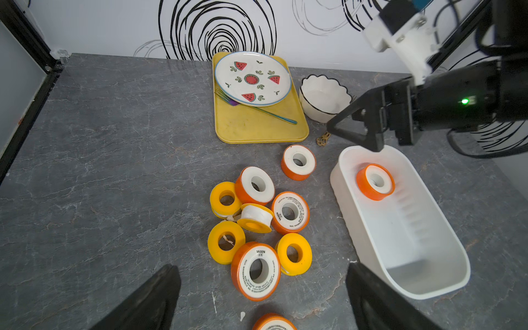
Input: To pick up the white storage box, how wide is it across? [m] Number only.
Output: 0.172
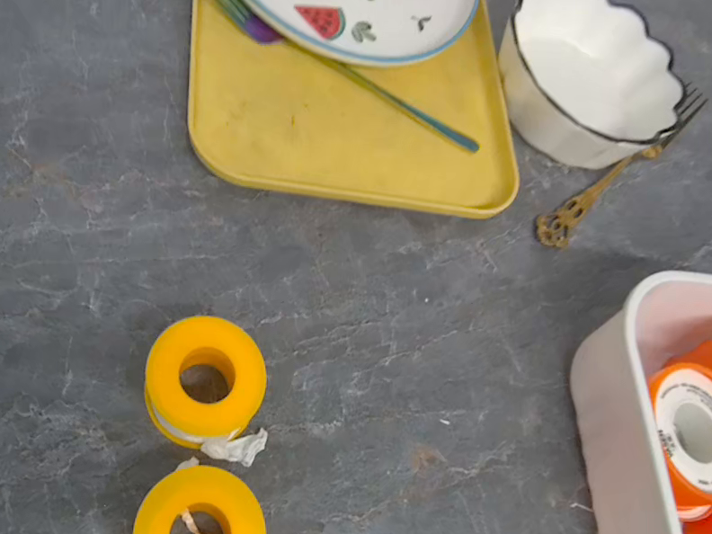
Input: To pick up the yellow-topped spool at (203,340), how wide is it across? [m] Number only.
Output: 0.058
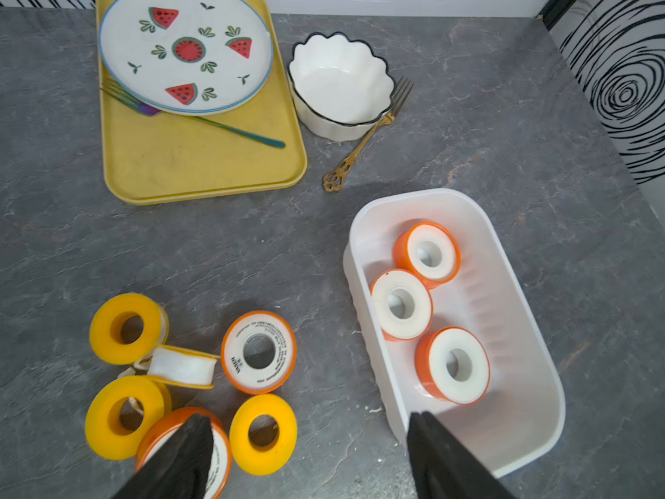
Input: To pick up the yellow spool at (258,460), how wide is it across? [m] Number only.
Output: 0.058
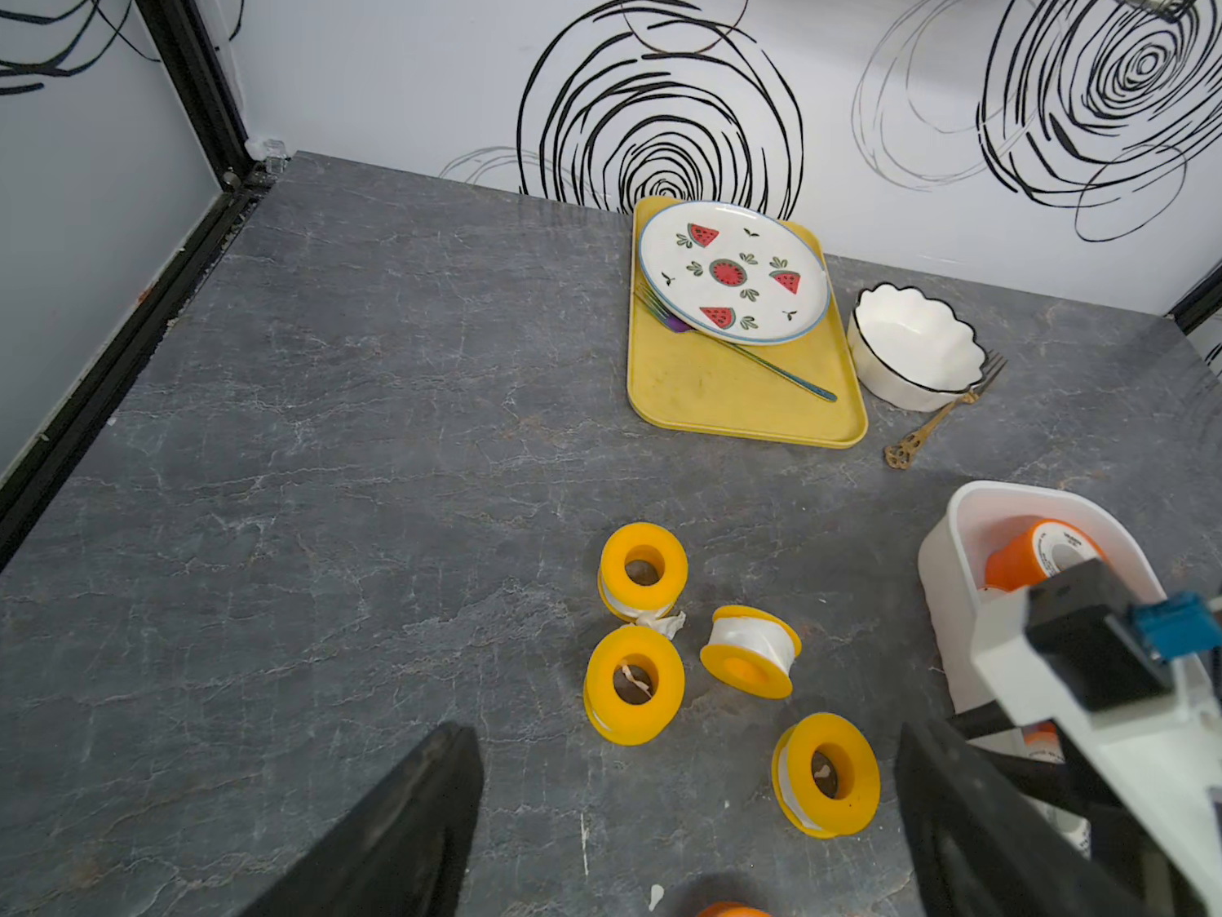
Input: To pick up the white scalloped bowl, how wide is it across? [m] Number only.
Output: 0.134
